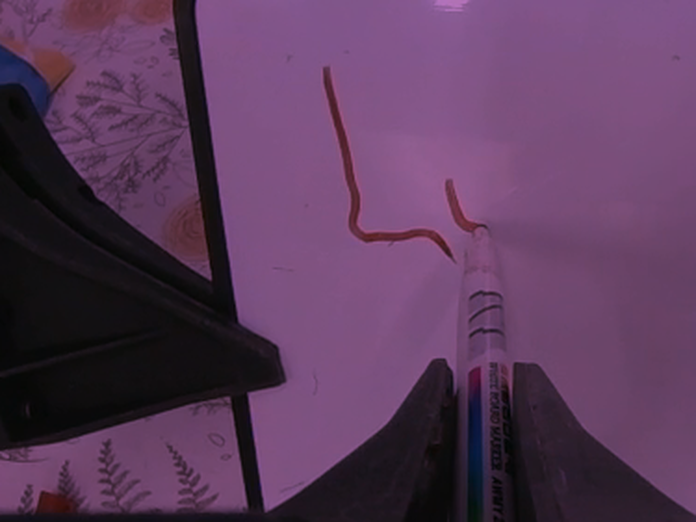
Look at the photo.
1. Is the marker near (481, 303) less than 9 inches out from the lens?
yes
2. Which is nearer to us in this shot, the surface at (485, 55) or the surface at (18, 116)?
the surface at (485, 55)
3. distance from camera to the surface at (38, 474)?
roughly 14.7 inches
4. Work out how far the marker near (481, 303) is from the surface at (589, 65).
roughly 2.5 inches
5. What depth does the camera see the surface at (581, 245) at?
roughly 8.0 inches
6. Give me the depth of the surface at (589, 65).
roughly 7.2 inches
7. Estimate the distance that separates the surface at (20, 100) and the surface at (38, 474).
roughly 7.0 inches
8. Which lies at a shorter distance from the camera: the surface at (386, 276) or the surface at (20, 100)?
the surface at (386, 276)
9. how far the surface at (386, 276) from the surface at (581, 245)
roughly 2.2 inches
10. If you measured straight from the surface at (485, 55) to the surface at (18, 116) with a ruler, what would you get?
roughly 6.1 inches
